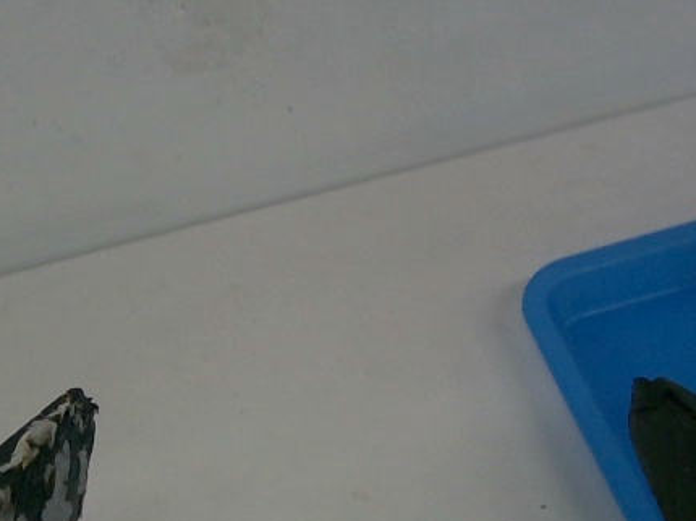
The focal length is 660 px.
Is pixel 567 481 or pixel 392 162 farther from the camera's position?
pixel 392 162

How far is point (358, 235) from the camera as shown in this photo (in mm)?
475

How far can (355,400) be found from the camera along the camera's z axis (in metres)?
0.386

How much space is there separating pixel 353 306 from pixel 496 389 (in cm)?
10.9

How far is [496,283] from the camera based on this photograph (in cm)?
42.1

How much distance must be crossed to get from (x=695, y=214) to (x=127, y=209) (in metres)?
0.416

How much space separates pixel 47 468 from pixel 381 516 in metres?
0.284

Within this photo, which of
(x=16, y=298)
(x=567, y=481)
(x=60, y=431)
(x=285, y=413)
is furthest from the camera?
(x=16, y=298)

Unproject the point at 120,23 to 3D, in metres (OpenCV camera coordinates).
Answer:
(-0.164, -0.171, 0.459)

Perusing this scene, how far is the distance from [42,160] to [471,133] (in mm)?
341

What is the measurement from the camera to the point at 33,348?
0.464m

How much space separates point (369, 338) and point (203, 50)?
0.244 m

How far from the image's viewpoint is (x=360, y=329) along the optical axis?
41.9 centimetres

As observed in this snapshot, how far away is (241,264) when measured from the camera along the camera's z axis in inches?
18.88

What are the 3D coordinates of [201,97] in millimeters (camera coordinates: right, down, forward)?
(-112, -124, 491)

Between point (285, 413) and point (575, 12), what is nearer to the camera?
point (285, 413)

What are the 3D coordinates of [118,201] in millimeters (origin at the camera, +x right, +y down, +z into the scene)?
(-188, -49, 526)

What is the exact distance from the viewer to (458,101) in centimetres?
51.1

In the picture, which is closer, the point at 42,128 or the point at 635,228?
the point at 635,228

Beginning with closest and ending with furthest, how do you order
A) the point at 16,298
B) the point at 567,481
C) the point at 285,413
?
the point at 567,481 < the point at 285,413 < the point at 16,298

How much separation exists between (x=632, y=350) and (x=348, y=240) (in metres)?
0.200

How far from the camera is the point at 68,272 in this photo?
51.1cm

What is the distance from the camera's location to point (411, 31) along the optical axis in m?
0.481
